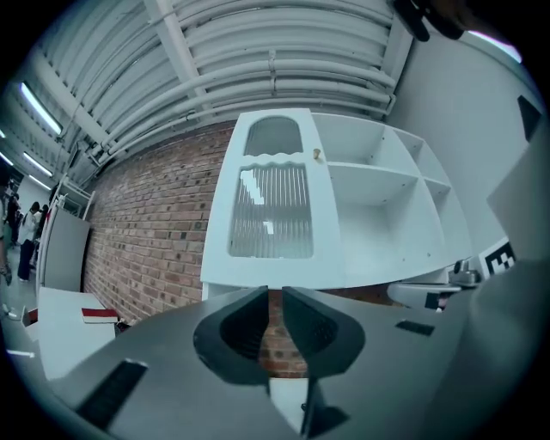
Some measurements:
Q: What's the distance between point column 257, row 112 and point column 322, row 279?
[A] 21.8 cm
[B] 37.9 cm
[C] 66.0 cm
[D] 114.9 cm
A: C
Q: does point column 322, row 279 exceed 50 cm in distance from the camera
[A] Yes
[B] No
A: B
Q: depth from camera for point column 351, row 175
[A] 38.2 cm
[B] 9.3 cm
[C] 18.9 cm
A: A
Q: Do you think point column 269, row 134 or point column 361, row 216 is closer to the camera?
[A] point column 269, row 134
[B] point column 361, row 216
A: A
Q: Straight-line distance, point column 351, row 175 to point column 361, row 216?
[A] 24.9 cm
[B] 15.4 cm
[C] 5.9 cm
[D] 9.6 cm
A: A
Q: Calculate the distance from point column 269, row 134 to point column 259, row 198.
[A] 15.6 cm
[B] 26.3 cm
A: B
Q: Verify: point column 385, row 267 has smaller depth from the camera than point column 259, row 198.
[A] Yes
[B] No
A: B
